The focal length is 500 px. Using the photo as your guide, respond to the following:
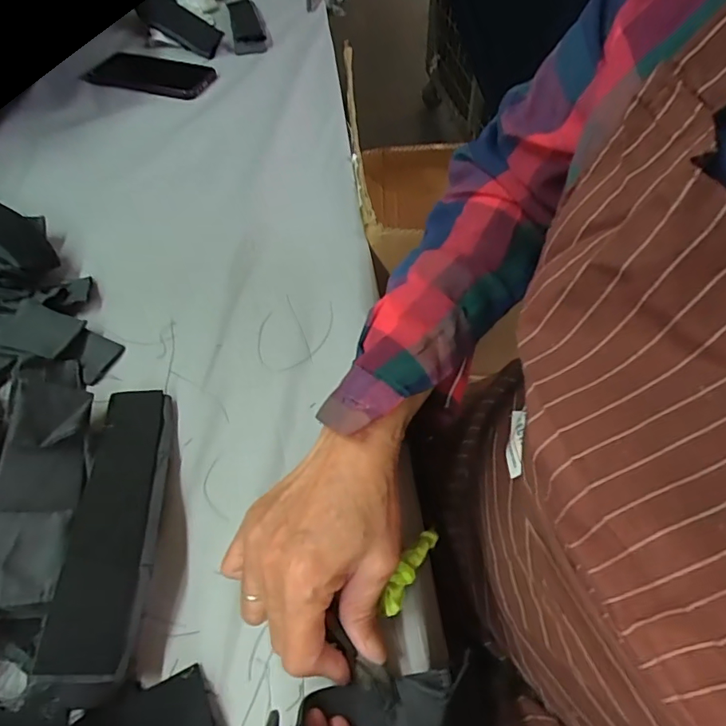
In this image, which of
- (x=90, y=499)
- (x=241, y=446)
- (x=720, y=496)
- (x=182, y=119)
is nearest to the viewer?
(x=720, y=496)

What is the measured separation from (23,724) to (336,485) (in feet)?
0.587

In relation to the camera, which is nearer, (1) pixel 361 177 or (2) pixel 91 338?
(2) pixel 91 338

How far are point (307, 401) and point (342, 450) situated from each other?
0.120m

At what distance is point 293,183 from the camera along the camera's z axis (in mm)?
596

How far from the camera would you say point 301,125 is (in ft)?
1.958

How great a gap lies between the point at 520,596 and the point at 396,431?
0.440 ft

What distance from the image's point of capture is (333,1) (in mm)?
828

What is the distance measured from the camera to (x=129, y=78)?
2.172 ft

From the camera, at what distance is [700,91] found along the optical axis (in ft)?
0.528

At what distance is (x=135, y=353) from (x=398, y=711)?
1.043 feet

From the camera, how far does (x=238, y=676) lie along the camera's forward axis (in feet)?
0.916

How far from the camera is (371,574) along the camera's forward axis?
0.848ft

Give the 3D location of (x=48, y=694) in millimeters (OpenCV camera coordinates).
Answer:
(-157, 165, 250)

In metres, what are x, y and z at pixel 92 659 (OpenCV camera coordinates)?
(-0.141, 0.154, 0.261)

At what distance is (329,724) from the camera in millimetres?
253

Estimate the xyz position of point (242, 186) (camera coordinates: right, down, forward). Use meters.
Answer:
(-0.131, -0.193, 0.549)

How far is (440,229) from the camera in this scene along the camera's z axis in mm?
324

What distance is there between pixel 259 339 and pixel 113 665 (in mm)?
245

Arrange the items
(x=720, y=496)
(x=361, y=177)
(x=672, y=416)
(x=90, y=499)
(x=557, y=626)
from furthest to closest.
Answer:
(x=361, y=177), (x=90, y=499), (x=557, y=626), (x=672, y=416), (x=720, y=496)

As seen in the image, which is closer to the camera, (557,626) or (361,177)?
(557,626)

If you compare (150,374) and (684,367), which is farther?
(150,374)
